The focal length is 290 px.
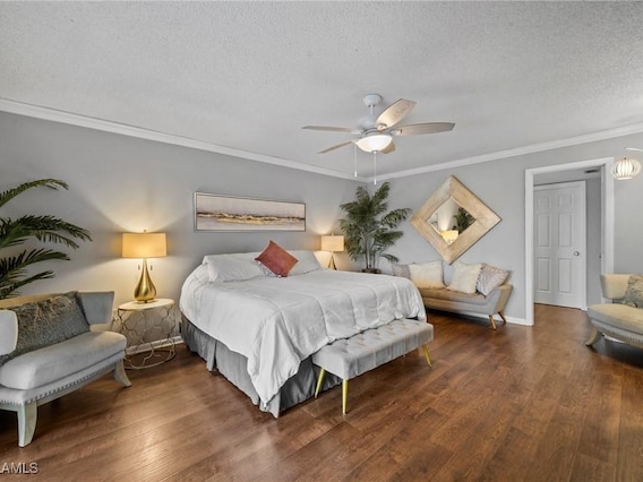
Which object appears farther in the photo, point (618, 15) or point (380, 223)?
point (380, 223)

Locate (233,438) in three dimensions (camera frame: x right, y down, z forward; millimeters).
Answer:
(-553, 1247, 1819)

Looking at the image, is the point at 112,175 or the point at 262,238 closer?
the point at 112,175

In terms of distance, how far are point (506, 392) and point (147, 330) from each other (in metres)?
3.67

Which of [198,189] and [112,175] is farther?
[198,189]

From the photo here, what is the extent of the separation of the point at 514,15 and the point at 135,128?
3.52 metres

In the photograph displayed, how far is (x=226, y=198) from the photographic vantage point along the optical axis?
3.98m

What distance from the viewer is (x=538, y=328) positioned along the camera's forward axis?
12.7 ft

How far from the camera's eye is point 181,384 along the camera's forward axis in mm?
2520

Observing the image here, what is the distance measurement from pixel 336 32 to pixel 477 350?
129 inches

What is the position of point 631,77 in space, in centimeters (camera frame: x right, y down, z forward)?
(235, -124, 217)

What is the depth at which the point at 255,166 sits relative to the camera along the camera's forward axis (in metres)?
4.29

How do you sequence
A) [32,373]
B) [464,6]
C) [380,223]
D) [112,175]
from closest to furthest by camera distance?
[464,6], [32,373], [112,175], [380,223]

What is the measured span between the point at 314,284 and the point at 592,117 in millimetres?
3331

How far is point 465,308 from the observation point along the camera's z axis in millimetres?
4097

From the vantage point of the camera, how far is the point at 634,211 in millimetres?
3226

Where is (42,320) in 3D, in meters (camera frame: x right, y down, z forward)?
(-2.04, 0.58, 2.11)

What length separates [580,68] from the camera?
206 cm

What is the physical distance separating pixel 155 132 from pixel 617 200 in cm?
541

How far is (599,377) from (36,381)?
4284 mm

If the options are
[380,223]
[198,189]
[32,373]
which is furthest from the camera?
[380,223]

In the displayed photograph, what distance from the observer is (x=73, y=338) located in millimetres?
2197

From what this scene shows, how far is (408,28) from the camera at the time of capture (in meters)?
1.66
